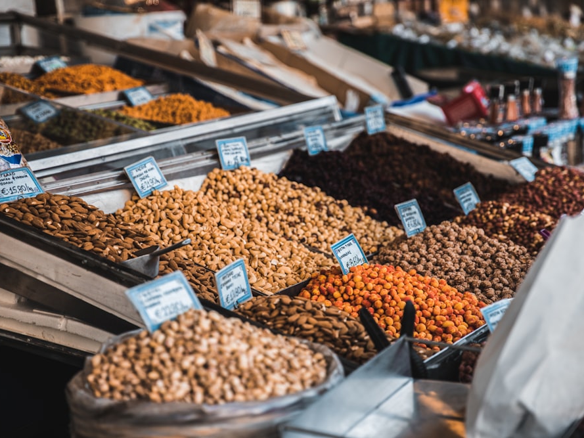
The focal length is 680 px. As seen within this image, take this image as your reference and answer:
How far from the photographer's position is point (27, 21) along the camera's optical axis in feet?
15.8

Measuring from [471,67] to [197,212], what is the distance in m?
4.85

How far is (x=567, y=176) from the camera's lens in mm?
3219

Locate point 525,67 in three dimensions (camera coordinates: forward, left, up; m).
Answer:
(6.12, -2.10, 1.37)

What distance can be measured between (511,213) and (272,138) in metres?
1.15

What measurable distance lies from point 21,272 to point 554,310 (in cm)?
148

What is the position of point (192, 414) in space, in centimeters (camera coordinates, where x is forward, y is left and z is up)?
(128, 19, -37)

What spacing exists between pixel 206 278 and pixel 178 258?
13 cm

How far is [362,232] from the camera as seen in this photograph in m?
2.80

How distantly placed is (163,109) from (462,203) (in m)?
1.67

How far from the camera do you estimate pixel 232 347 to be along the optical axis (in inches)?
55.9

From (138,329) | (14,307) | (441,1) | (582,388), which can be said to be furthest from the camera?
(441,1)

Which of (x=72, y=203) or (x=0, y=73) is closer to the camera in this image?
(x=72, y=203)

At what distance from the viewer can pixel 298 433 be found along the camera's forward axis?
126cm

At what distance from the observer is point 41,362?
7.43 feet

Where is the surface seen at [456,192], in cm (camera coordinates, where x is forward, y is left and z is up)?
(301, -73, 12)

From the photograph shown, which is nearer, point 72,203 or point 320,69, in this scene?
point 72,203

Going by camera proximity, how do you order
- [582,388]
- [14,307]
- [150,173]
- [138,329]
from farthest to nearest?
1. [150,173]
2. [14,307]
3. [138,329]
4. [582,388]

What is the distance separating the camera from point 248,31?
5.60 meters

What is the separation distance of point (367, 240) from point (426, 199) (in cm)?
48

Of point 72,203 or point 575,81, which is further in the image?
point 575,81

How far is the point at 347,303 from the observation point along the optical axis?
208cm

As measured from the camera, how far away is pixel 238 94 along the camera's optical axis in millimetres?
4077
